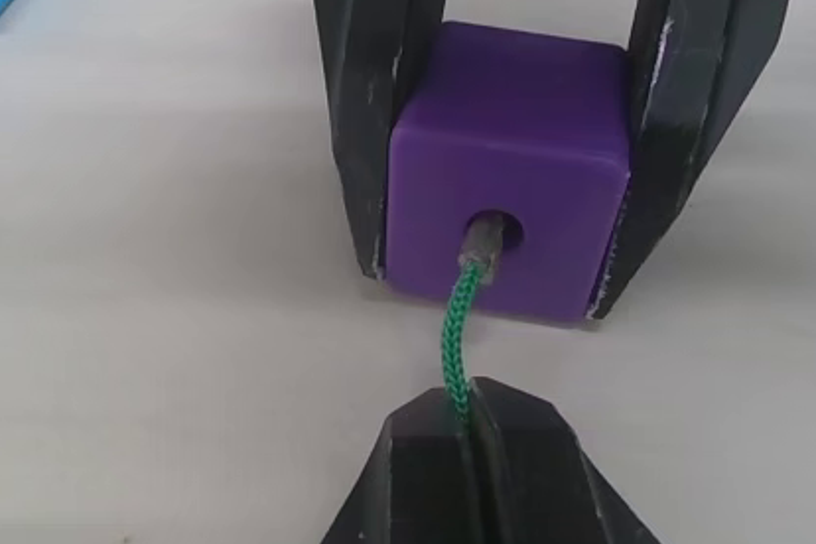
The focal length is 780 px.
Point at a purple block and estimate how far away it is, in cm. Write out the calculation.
Location: (513, 125)
Opposite edges: (390, 154), (624, 188)
Size in the image = sqrt((624 - 390)^2 + (188 - 154)^2) = 236 px
Actual size ≈ 2.9 cm
Depth = focal length * actual size / size in the image = 780 * 2.9 / 236 = 9.6 cm
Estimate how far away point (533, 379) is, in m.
0.11
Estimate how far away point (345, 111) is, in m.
0.10
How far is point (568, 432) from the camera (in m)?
0.08
